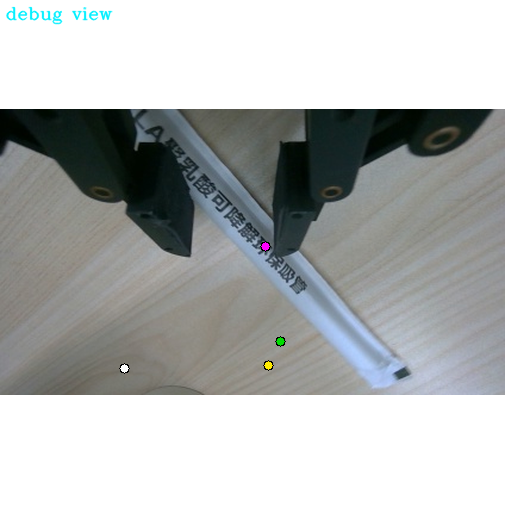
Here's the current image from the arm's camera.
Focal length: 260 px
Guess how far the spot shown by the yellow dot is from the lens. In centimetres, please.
Around 15.2 cm.
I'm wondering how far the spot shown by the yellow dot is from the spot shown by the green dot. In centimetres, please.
It's about 2.0 cm.
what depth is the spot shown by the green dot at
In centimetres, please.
About 14.4 cm.
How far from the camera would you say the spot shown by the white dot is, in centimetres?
15.5 cm.
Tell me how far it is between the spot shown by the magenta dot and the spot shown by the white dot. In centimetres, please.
Roughly 11.7 cm.
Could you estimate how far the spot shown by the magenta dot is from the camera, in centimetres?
About 11.9 cm.
